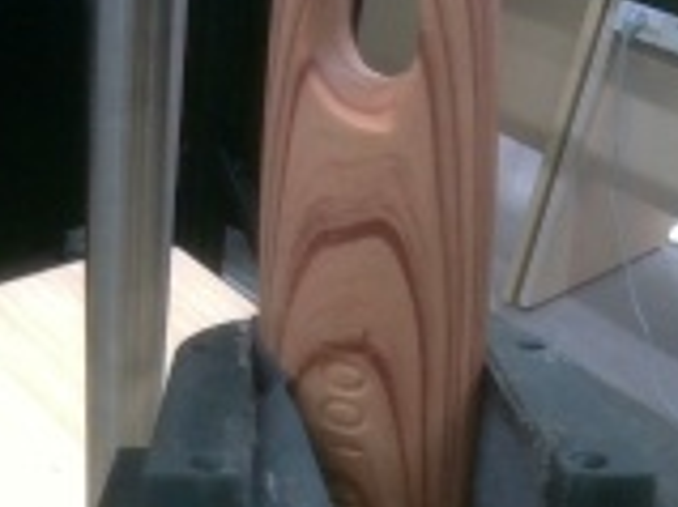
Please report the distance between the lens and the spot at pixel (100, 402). around 23.1 cm
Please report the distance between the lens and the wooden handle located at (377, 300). around 9.1 cm
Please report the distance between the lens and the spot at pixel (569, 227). around 143.3 cm
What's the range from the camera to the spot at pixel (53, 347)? around 56.3 cm
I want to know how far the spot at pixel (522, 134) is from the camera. around 139.1 cm
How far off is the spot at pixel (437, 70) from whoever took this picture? around 8.7 cm
